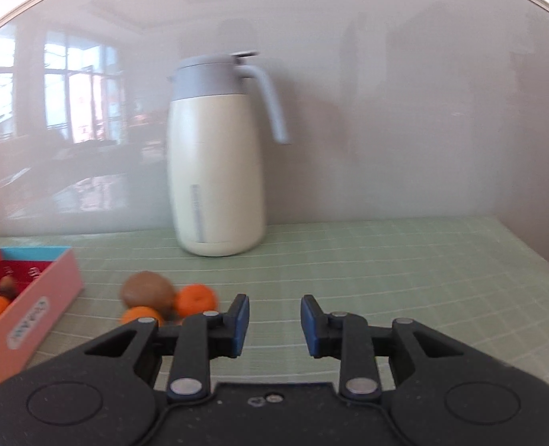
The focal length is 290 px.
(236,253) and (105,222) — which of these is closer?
(236,253)

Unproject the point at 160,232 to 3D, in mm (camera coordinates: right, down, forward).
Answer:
(-194, 15, 480)

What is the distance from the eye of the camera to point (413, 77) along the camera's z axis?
423 millimetres

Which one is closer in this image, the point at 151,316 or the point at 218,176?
the point at 151,316

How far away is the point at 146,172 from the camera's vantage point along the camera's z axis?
486mm

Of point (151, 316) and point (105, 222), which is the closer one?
point (151, 316)

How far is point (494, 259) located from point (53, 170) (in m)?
0.792

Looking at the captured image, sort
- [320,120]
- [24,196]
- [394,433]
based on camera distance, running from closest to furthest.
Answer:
[394,433] < [320,120] < [24,196]

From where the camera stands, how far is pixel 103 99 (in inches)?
17.25

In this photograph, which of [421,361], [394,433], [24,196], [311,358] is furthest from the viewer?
[24,196]

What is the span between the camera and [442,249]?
376 millimetres

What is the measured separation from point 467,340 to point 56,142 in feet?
2.328

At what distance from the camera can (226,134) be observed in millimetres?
345

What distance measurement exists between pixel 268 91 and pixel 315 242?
0.702ft

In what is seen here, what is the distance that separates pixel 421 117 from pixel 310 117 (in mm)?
198

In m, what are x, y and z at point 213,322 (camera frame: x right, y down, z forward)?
(-0.020, 0.032, 0.092)

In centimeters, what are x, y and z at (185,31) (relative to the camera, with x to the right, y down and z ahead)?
(-14.6, -31.7, 40.2)

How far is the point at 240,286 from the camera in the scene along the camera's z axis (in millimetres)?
324

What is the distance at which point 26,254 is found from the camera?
0.996 feet

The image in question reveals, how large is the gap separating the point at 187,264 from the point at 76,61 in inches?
17.53

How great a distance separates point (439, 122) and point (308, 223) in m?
0.302

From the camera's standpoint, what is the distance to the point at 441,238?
0.409 m

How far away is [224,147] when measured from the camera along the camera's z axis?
348mm
